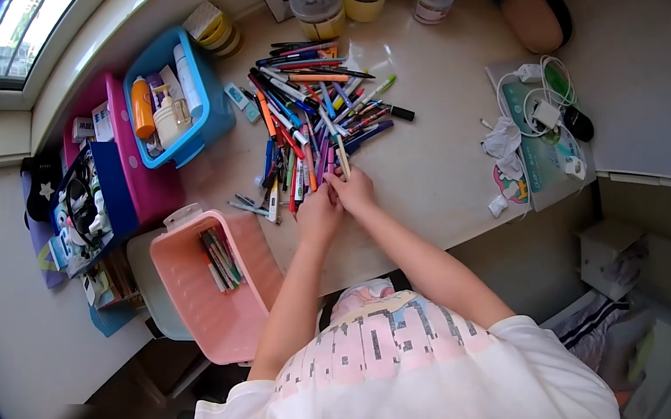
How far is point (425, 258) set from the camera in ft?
1.204

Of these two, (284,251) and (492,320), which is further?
(284,251)

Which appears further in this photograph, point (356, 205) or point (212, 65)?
point (212, 65)

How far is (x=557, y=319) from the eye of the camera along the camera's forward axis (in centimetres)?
106.5

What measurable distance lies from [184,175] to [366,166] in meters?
0.445

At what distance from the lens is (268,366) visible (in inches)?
12.52

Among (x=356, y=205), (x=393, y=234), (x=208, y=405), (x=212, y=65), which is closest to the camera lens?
(x=208, y=405)

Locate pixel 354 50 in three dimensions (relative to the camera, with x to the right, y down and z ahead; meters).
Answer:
(0.090, -0.867, 1.276)

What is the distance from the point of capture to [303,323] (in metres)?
0.375

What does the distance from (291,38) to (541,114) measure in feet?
1.961

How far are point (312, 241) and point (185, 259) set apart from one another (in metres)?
0.318

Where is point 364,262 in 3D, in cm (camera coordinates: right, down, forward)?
(6.4, 11.8, 59.0)

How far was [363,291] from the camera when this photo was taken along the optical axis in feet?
1.554

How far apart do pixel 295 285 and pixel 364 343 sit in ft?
0.617

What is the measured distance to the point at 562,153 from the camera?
47.1cm

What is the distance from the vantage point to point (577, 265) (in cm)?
110.8

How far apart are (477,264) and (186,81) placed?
159.7cm

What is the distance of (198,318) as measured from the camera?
1.666 feet

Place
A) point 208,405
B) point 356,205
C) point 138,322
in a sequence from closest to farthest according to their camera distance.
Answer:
point 208,405
point 356,205
point 138,322

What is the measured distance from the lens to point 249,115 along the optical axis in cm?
54.4

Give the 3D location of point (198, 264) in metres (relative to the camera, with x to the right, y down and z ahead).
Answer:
(-0.326, 0.128, 0.567)

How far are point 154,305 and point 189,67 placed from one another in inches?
24.44
